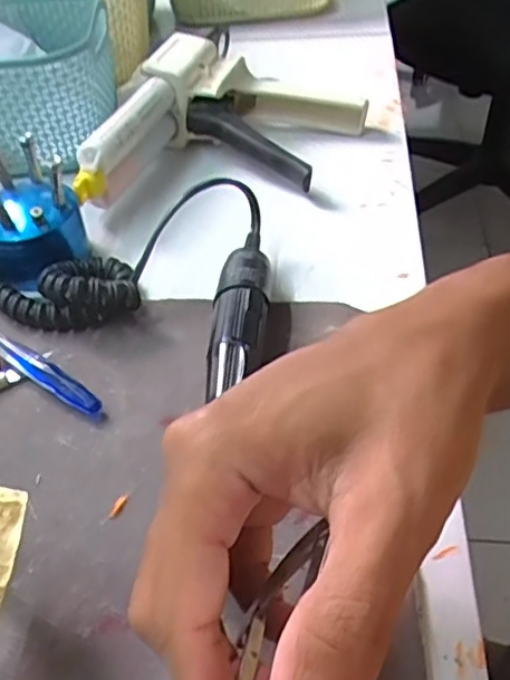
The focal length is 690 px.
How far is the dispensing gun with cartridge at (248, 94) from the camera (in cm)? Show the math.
Endpoints: (73, 185), (368, 101)
Physical size ~ 19.9 cm
Size in pixels = sqrt((368 - 73)**2 + (185 - 101)**2) = 307 px
Distance = focal length * physical size / size in pixels = 690 * 19.9 / 307 = 44.7 cm
